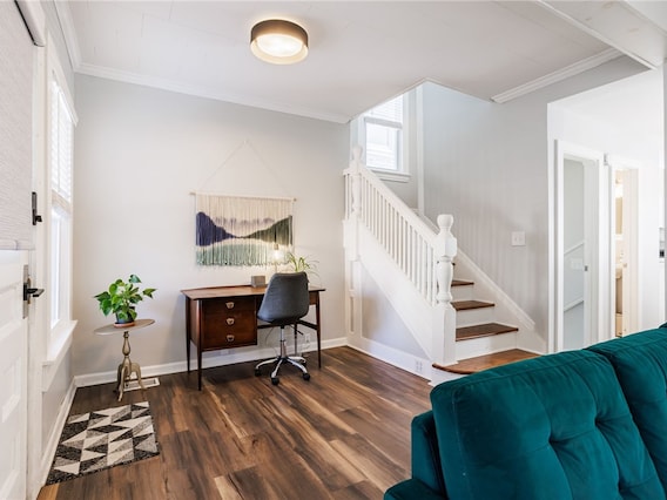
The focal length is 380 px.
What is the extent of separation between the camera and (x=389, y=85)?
11.4 feet

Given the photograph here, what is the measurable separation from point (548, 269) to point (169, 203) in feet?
11.4

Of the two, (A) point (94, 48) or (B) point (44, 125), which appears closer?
(B) point (44, 125)

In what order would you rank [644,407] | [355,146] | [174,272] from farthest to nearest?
[355,146] → [174,272] → [644,407]

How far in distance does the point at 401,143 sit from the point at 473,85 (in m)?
1.65

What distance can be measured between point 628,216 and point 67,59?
571 centimetres

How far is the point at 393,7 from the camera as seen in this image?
92.9 inches

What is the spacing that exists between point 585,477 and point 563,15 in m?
2.17

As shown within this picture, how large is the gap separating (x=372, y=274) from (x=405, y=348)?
0.82 meters

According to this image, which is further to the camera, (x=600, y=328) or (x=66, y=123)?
(x=600, y=328)

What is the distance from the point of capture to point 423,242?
327 cm

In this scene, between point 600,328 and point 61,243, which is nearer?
point 61,243

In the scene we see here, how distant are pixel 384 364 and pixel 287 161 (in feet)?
7.59

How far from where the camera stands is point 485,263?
158 inches

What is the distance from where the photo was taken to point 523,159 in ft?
11.8

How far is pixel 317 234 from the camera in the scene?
4.18 m

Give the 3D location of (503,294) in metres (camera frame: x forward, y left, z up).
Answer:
(3.79, -1.70, -0.44)

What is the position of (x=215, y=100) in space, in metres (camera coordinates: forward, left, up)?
(3.62, 1.14, 1.44)

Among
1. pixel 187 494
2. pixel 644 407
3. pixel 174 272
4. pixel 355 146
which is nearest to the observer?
pixel 644 407

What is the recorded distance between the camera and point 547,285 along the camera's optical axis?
339cm

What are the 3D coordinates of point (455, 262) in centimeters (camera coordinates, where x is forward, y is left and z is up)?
(435, -140, -14)

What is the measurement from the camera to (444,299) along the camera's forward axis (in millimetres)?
3055

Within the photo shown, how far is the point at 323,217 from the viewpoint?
4.22 meters
